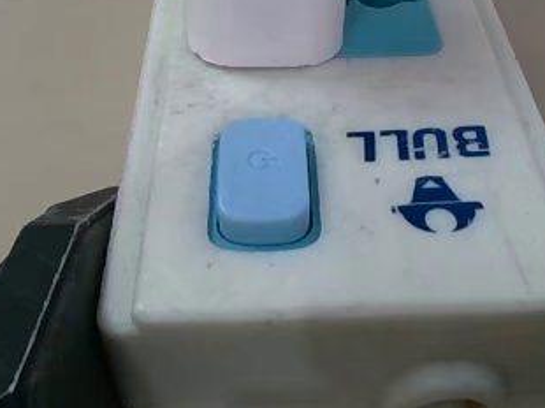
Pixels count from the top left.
Tell me the width of the blue switch in the real world. [meters]
About 0.012 meters, judging by the image.
Measure the power strip to the blue switch, straight line. [meters]
The distance is about 0.012 meters.
